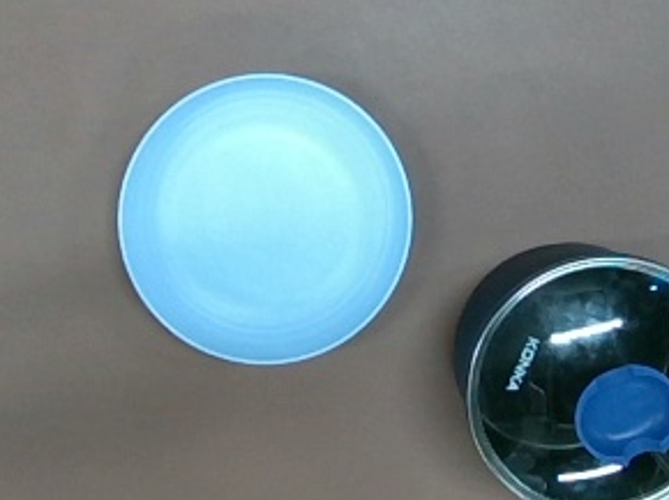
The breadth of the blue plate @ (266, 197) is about 20.3cm.
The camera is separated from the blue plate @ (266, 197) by 63.0cm.
